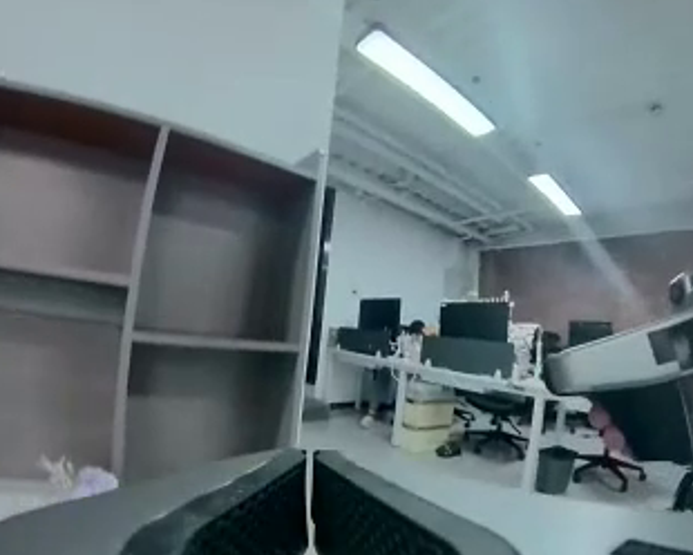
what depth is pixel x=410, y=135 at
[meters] 3.14
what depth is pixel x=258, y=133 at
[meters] 0.63
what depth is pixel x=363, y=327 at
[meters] 3.67
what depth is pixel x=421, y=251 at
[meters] 4.94
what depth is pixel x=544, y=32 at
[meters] 1.75
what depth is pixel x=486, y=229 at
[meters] 5.28
